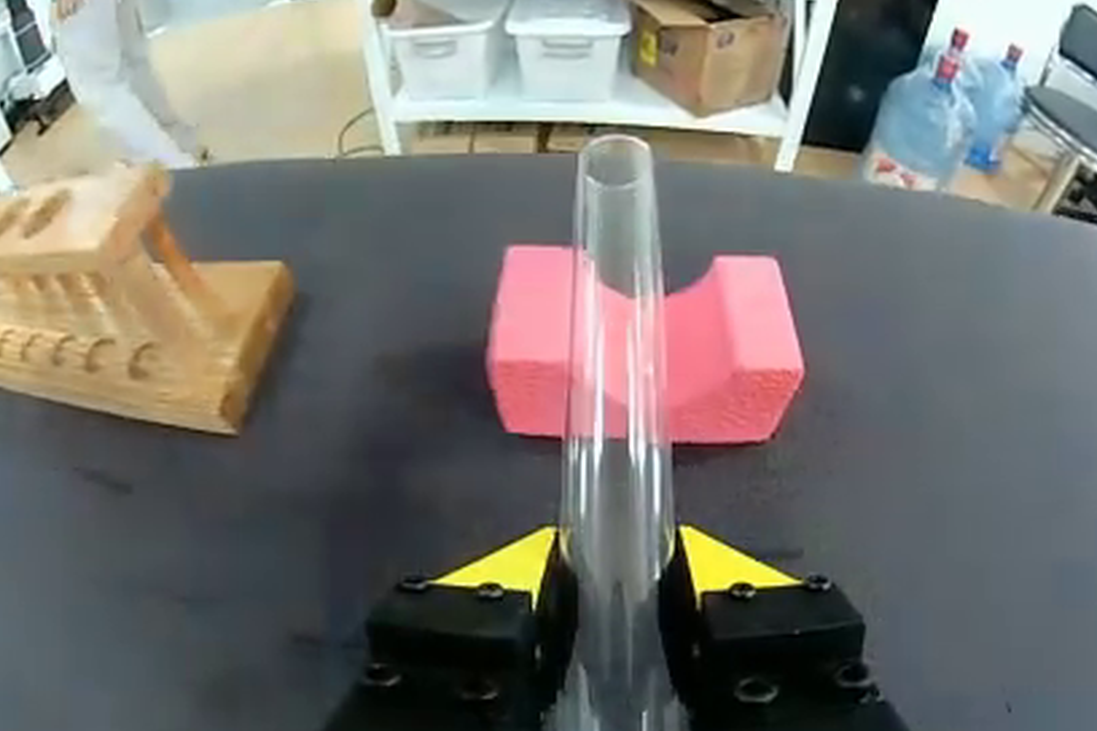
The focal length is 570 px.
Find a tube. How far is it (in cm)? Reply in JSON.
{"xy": [619, 721], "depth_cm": 8.4}
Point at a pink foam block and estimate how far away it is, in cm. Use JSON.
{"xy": [732, 345], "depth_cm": 14.5}
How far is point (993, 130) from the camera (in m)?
1.566
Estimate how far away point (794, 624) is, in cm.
7.0
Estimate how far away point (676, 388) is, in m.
0.157
